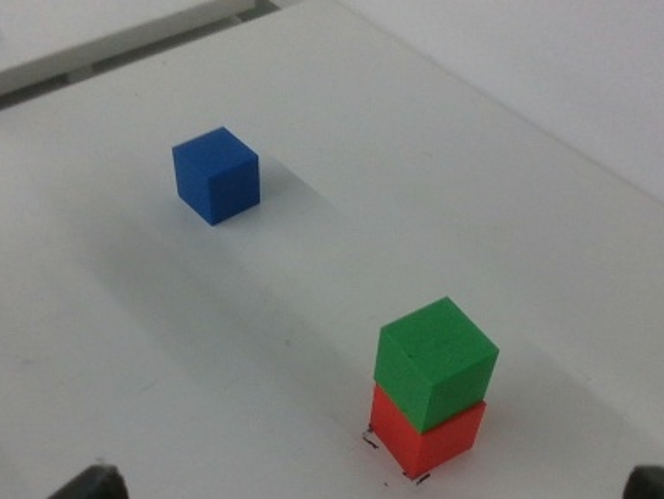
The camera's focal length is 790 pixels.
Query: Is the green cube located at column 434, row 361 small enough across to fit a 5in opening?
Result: Yes
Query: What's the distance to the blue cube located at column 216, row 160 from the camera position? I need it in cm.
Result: The blue cube located at column 216, row 160 sits about 62.0cm away.
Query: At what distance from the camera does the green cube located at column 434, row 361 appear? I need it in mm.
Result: Depth: 440mm.
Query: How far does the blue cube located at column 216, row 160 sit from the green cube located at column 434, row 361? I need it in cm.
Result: roughly 27.3cm
